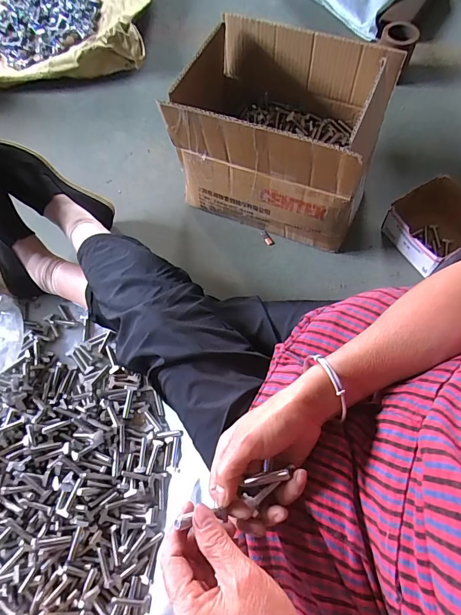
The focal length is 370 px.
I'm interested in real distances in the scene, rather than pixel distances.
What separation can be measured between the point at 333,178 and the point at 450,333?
0.347m

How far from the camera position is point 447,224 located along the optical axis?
73.9cm

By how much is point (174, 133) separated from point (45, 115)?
557 mm

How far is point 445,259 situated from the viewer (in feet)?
2.094

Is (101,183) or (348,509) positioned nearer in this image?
(348,509)

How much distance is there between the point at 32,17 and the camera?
3.583 feet

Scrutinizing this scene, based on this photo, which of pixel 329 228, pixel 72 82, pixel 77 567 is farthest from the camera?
pixel 72 82

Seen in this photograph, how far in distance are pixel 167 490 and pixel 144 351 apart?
30.9 cm

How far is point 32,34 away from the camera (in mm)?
1068

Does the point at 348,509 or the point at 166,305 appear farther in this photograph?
the point at 166,305

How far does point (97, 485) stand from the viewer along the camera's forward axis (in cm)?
60.0

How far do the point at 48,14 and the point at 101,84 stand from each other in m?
0.318

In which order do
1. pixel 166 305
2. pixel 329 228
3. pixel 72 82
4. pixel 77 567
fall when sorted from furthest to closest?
pixel 72 82
pixel 329 228
pixel 77 567
pixel 166 305

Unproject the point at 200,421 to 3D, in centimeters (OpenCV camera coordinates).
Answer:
(-3.2, 12.2, 39.8)

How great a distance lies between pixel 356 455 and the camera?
332 mm

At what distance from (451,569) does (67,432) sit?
61.0 centimetres

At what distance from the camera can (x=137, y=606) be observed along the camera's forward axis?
544 millimetres

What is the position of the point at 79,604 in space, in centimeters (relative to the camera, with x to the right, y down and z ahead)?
(-22.0, 43.4, 55.1)

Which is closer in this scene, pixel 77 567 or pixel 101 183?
pixel 77 567

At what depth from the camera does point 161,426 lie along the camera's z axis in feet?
2.118

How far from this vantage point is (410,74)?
3.010 ft

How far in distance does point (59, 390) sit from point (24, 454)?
0.117m

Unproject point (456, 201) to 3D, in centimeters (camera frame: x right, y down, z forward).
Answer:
(45.5, -21.3, 71.9)
